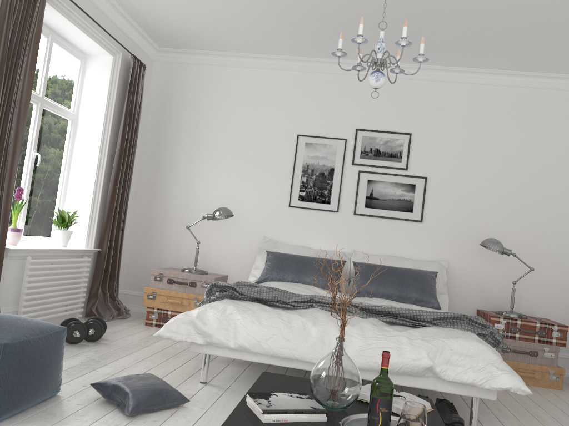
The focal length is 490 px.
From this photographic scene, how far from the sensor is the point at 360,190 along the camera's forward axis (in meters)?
5.31

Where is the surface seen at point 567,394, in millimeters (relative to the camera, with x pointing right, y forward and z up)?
(2352, 4102, -1515)

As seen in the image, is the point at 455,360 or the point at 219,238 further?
the point at 219,238

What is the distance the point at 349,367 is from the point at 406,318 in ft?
5.14

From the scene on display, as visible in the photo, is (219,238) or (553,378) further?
(219,238)

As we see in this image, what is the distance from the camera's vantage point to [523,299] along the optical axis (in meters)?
5.00

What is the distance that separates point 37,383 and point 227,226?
325cm

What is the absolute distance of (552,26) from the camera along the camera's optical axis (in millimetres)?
4102

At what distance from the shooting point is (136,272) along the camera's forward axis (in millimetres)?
5594

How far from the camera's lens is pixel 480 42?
457cm

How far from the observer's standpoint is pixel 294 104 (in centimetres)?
550

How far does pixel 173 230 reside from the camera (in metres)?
5.57

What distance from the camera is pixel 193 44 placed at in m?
5.45

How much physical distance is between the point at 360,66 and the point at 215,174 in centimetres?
270

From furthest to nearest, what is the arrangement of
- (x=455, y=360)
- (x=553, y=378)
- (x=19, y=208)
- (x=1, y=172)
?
1. (x=553, y=378)
2. (x=19, y=208)
3. (x=1, y=172)
4. (x=455, y=360)

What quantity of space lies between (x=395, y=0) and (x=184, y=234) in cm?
323

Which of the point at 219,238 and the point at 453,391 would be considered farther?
the point at 219,238

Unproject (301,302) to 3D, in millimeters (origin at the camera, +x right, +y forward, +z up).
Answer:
(119, 3473, -628)

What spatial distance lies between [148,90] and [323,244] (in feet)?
8.85

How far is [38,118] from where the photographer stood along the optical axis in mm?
4362

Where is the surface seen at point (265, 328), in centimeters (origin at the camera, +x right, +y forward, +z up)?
(-12, 301, -71)

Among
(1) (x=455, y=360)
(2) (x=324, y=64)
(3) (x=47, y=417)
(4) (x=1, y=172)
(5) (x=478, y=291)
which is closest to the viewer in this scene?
(3) (x=47, y=417)

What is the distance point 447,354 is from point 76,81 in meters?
4.22
